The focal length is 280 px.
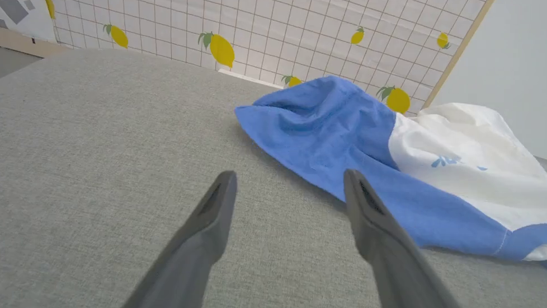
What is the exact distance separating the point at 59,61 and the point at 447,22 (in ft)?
2.887

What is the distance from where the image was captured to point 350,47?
80.9cm

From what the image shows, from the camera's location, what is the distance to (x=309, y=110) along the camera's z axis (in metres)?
0.272

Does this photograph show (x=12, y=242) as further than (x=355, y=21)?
No

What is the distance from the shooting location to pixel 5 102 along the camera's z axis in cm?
25.5

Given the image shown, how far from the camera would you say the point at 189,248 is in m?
0.073

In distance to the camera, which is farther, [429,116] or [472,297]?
[429,116]

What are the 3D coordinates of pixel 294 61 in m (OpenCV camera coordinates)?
(0.067, -0.291, 0.862)

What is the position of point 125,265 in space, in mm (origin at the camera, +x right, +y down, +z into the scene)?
(-86, 65, 157)

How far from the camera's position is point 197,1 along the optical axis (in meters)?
0.798

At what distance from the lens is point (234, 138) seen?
0.871 ft

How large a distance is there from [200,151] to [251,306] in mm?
136

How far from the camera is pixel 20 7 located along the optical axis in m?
0.888

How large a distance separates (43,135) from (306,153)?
0.222m

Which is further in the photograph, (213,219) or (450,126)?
(450,126)

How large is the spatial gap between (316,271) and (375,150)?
0.135 metres

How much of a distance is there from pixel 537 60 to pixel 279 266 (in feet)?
4.053

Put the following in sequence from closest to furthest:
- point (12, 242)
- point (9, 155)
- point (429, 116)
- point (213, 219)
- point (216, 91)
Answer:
point (213, 219)
point (12, 242)
point (9, 155)
point (216, 91)
point (429, 116)

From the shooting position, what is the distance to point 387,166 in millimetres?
245

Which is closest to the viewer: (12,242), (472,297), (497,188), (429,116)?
(12,242)

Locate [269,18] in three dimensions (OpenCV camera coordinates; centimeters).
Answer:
(-1.0, -39.5, 79.6)

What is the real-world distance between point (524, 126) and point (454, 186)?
118.3cm

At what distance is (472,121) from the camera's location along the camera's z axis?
1.207 ft
